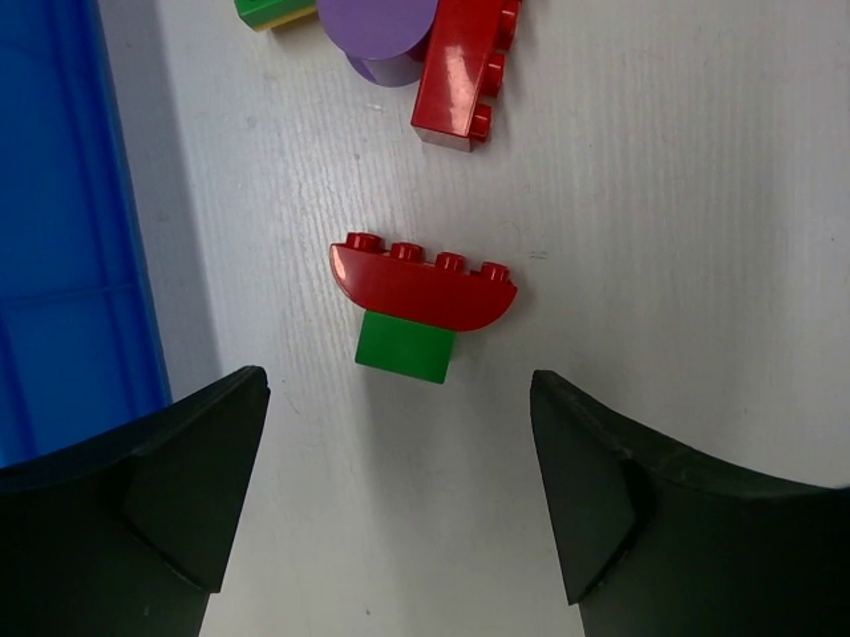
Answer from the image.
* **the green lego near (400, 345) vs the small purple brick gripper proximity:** The green lego
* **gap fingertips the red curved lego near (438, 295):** 39 mm
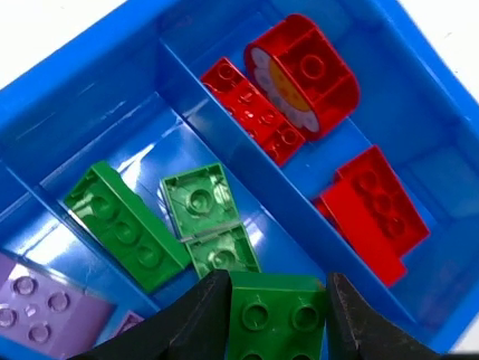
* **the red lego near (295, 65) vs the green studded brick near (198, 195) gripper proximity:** The green studded brick
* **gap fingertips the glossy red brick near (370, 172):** 127 mm
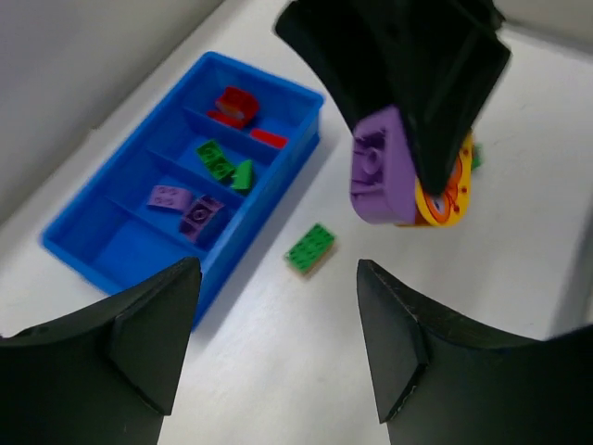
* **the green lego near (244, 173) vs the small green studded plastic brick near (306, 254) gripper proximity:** The small green studded plastic brick
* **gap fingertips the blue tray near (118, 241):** 416 mm
